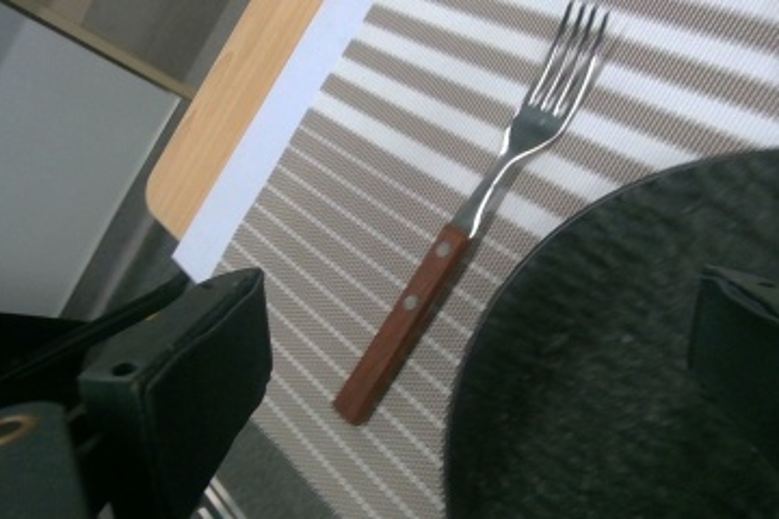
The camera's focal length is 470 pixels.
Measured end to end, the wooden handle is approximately 0.097 m.
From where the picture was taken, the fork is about 0.206 m away.
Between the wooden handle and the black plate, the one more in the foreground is the black plate.
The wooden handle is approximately 0.015 m in width.
